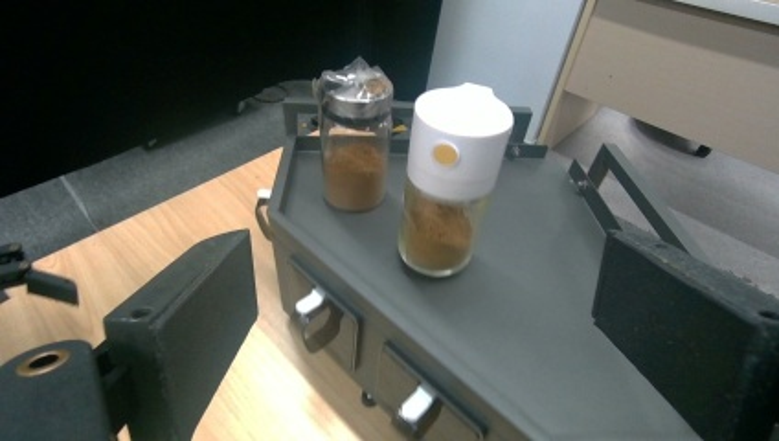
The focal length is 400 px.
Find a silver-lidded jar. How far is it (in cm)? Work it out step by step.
Location: (355, 138)
Endpoints: (350, 65), (365, 210)
Apparent span = √((365 − 350)² + (210 − 65)²) = 146 px
True span ≈ 12.6 cm
Depth = focal length × true span / apparent span = 400 × 12.6 / 146 = 34.5 cm
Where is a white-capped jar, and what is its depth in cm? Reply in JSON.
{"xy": [452, 180], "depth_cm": 26.6}
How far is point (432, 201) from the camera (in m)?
0.28
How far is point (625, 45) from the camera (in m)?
1.39
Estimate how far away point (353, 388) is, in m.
0.38
